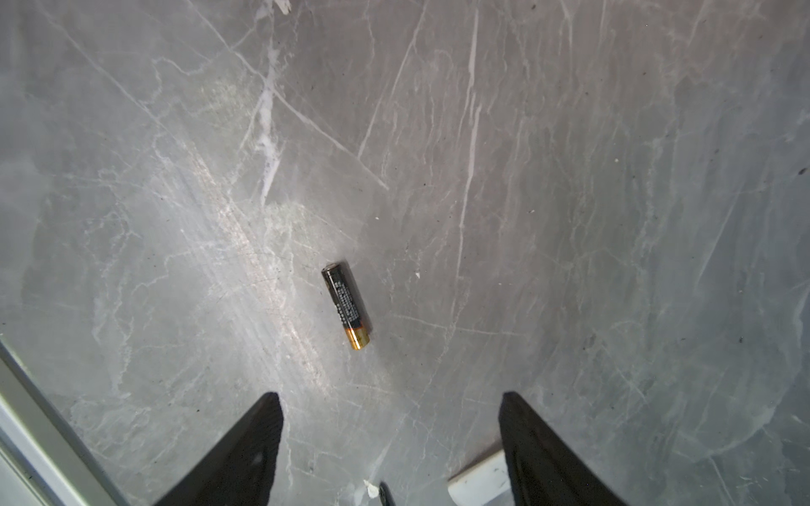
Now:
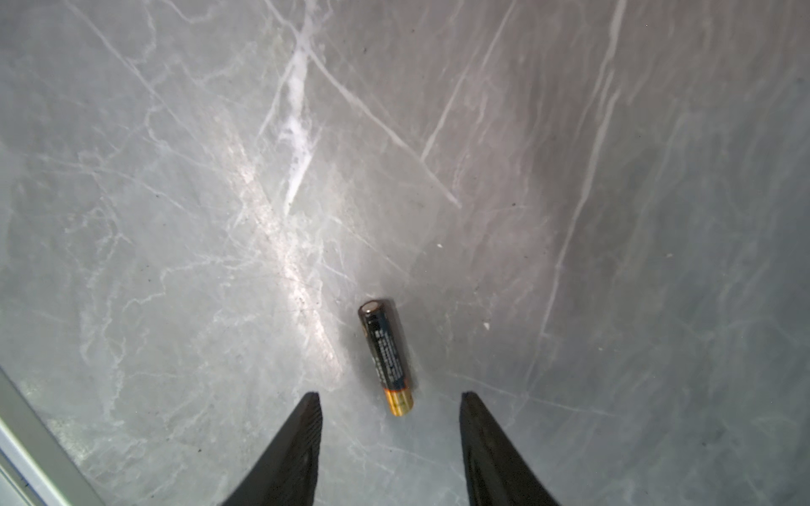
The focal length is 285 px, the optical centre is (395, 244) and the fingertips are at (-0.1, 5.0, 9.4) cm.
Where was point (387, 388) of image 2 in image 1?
[348, 327]
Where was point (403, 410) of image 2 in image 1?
[362, 344]
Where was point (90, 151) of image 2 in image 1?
[108, 169]
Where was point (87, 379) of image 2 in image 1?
[98, 358]
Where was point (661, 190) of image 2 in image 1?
[518, 167]
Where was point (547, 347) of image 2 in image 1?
[463, 286]
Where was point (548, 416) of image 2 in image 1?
[471, 341]
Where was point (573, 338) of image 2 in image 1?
[480, 278]
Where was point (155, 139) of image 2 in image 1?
[160, 156]
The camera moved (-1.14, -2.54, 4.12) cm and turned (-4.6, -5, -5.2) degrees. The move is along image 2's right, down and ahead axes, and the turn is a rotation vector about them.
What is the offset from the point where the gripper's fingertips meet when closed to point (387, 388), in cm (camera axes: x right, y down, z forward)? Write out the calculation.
Same point in image 1: (348, 327)
Lens distortion: small
Without the rotation = (348, 327) rotated by (4.6, 5, 5.2) degrees = (368, 299)
Shift in y = 299 - 388 = -89 px
Pixels from centre = 299 - 244 = 55 px
Depth = (focal length * move down - pixels from centre * move ahead) / shift = (285 * (-2.54) - 55 * 4.12) / (-89) = (-723.9 - 226.6) / (-89) = -950.5 / (-89) = 10.7 cm
Right of the camera ≈ -0.3 cm
Down from the camera ≈ 5.1 cm
From the fingertips = (right, down, depth) - fingertips = (-0.3, 5.1, 10.7) - (-0.1, 5.0, 9.4) = (-0.2, 0.1, 1.3) cm
Is that point where the fingertips would close? maybe
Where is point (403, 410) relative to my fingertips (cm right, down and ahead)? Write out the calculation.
Same point in image 1: (362, 344)
Lens distortion: small
Without the rotation = (362, 344) rotated by (4.6, 5, 5.2) degrees = (380, 316)
Shift in y = 316 - 410 = -94 px
Pixels from centre = 316 - 244 = 72 px
Depth = (focal length * move down - pixels from centre * move ahead) / shift = (285 * (-2.54) - 72 * 4.12) / (-94) = (-723.9 - 296.64) / (-94) = -1020.54 / (-94) = 10.9 cm
Right of the camera ≈ 0.3 cm
Down from the camera ≈ 6.0 cm
From the fingertips = (right, down, depth) - fingertips = (0.3, 6.0, 10.9) - (-0.1, 5.0, 9.4) = (0.4, 1.0, 1.5) cm
Is that point where the fingertips would close? maybe
